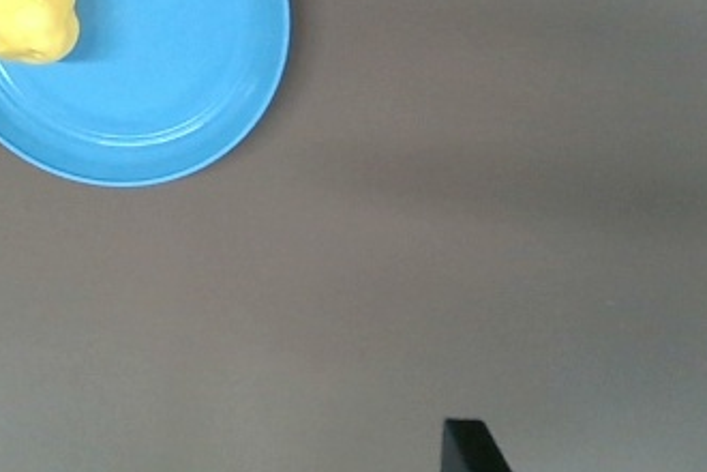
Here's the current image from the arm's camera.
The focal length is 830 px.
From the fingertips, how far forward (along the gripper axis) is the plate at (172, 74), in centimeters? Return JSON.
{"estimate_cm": 32.6}
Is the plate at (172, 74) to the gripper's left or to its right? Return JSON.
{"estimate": "left"}
